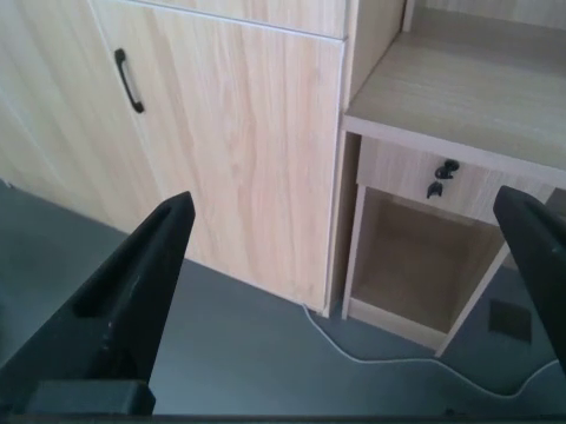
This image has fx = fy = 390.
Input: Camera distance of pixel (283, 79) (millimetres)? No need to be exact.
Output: 533
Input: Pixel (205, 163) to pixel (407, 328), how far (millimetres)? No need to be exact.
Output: 595
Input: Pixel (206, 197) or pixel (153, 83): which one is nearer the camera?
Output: pixel (153, 83)
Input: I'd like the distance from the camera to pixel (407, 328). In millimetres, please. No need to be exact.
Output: 894
